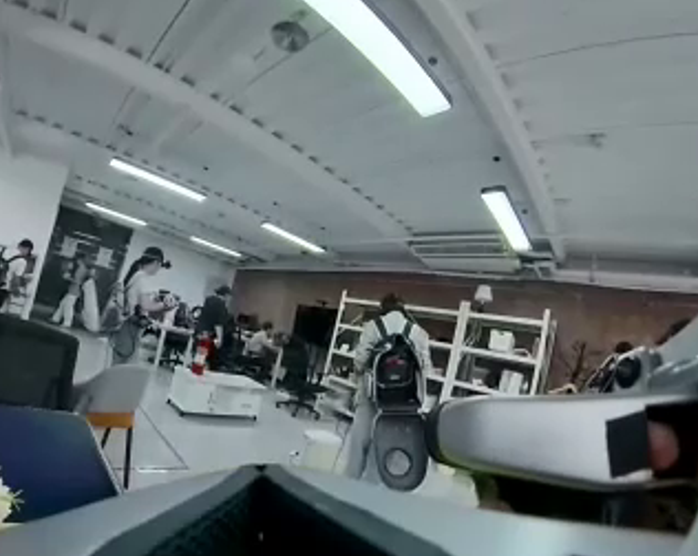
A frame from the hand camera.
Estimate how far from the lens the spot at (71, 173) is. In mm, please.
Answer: I'd say 3767 mm.
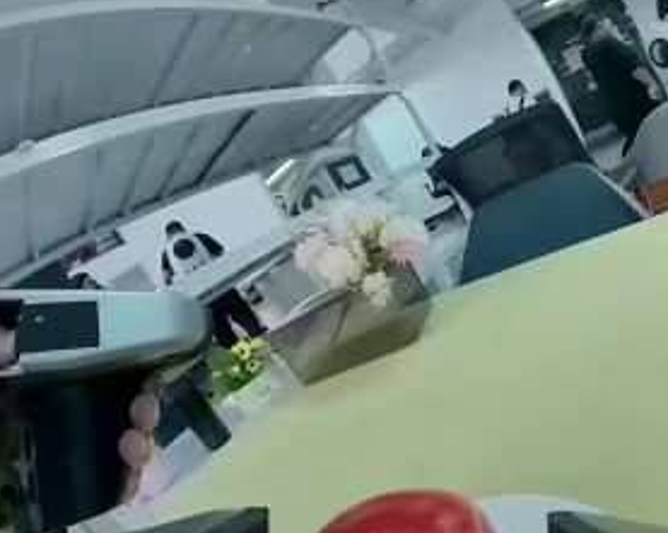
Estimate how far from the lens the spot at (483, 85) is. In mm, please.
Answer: I'd say 4781 mm.
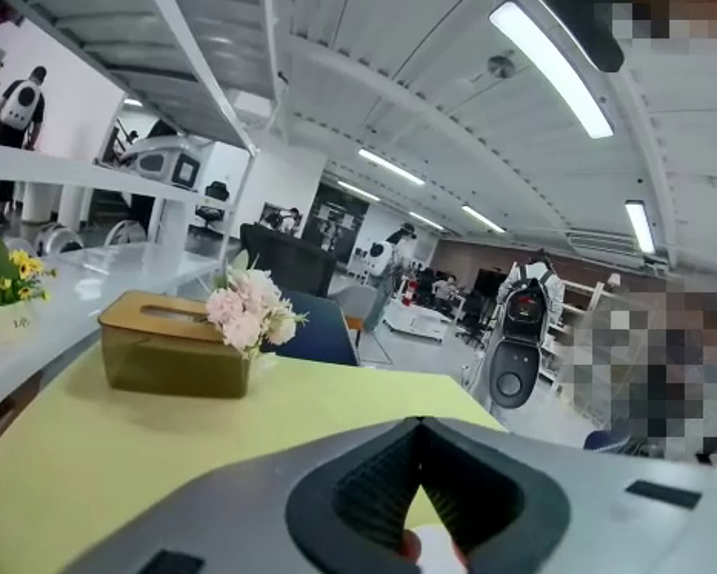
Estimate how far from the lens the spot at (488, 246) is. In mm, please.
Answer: I'd say 4317 mm.
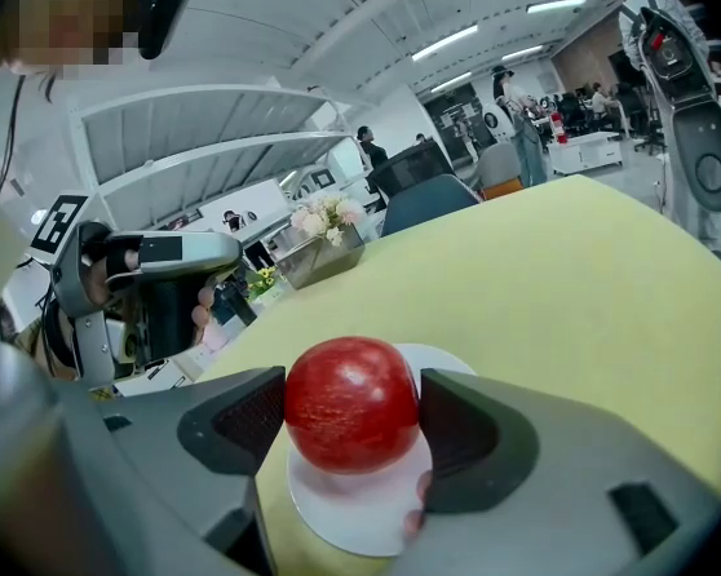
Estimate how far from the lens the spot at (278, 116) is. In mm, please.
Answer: I'd say 1252 mm.
